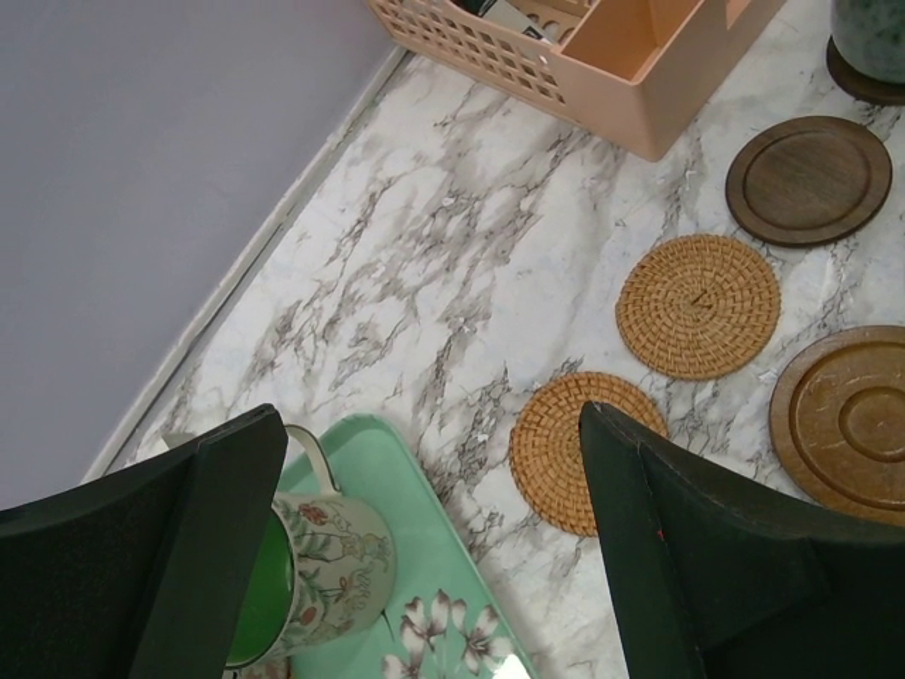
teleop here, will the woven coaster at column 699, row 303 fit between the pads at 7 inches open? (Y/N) Y.
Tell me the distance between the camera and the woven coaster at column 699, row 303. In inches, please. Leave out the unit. 14.1
